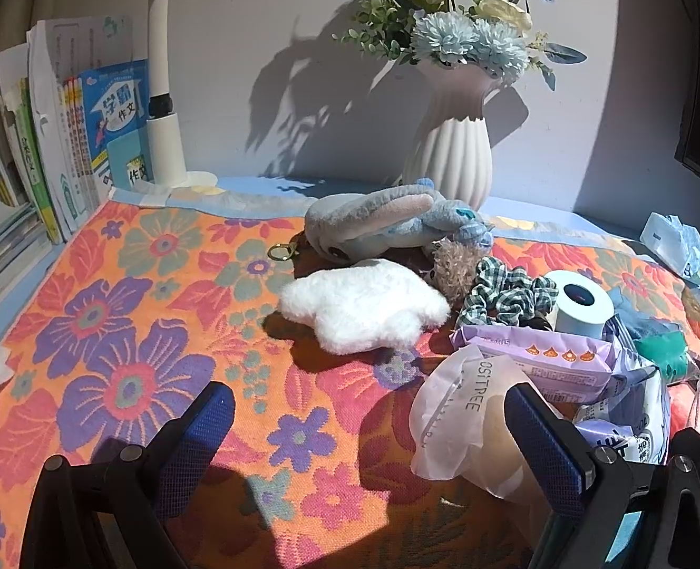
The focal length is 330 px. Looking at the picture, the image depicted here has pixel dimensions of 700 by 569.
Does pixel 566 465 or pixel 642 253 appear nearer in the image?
pixel 566 465

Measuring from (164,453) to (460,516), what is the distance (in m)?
0.121

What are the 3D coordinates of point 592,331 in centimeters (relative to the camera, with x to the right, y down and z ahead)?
(17.4, 3.3, 18.4)

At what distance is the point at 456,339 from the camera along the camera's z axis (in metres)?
0.157

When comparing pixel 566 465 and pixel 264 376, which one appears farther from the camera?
pixel 264 376

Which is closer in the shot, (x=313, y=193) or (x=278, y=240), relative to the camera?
(x=278, y=240)

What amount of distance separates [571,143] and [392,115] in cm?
26.3

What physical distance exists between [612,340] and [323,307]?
162 millimetres

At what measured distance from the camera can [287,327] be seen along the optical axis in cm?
20.3

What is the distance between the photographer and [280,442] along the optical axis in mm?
140

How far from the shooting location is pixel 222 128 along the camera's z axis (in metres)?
0.408

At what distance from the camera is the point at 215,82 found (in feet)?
1.194

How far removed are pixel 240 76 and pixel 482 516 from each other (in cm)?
50.9

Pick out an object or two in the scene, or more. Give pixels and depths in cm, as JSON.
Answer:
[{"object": "floral orange cloth", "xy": [123, 319], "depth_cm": 19.7}, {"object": "translucent bag", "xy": [468, 430], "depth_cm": 10.1}, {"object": "white plush", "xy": [366, 303], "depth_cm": 16.7}]

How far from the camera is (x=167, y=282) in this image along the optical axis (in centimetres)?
23.2

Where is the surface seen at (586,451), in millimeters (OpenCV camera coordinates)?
(61, 44, 60)

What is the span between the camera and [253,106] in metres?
0.388

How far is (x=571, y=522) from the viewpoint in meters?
0.048
